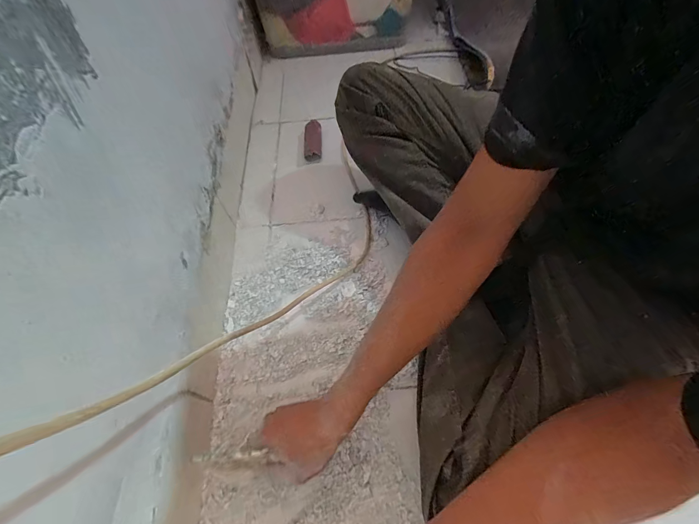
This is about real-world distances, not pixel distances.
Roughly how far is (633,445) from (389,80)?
48.1cm

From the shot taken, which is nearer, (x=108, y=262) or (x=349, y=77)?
(x=108, y=262)

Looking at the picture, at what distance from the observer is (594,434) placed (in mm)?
263

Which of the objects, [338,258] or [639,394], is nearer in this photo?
[639,394]

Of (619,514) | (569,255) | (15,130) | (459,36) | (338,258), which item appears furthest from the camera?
(459,36)

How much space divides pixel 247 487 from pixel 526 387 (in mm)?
342

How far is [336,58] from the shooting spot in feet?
2.896

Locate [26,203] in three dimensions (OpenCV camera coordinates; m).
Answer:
(-0.210, -0.038, 0.216)

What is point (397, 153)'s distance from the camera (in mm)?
469

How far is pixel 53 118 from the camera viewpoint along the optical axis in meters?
0.244

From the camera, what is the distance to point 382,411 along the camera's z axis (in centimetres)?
43.6

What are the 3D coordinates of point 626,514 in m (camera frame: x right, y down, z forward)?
(0.202, 0.184, 0.242)

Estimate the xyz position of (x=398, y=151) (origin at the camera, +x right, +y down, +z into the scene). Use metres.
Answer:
(0.069, -0.156, 0.468)

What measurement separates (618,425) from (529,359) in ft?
0.302

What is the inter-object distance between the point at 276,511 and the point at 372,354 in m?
0.231

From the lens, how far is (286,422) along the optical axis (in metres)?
0.352

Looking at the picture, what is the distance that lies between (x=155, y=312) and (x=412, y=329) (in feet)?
0.868

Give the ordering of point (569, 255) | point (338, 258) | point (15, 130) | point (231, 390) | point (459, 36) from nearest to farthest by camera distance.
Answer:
1. point (15, 130)
2. point (569, 255)
3. point (231, 390)
4. point (338, 258)
5. point (459, 36)

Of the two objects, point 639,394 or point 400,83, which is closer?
point 639,394

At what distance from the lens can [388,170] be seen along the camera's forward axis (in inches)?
18.70

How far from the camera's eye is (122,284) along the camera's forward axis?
0.302 m

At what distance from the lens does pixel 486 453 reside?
0.980 ft

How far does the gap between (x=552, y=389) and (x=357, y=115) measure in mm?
410
